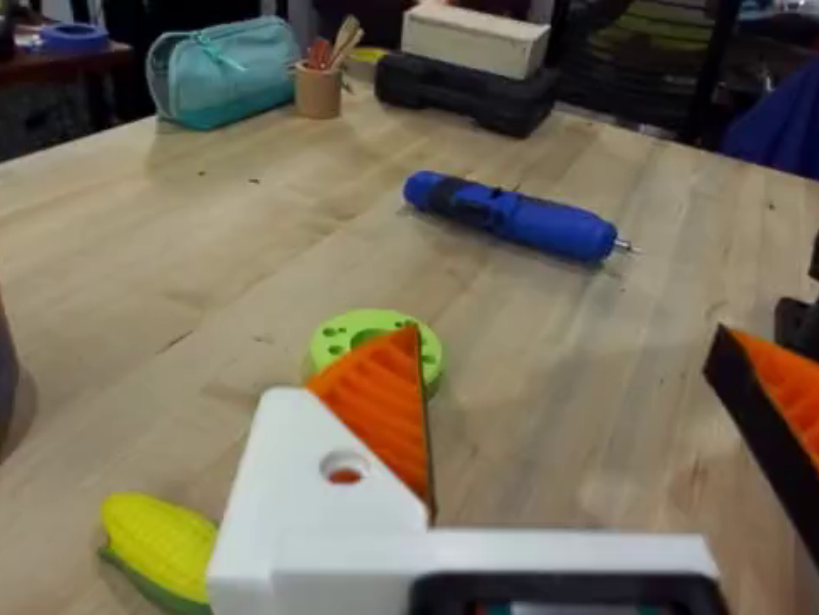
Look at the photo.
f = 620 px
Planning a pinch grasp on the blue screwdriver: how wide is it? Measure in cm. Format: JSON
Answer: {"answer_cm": 4}
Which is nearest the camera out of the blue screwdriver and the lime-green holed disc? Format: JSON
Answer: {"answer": "lime-green holed disc"}
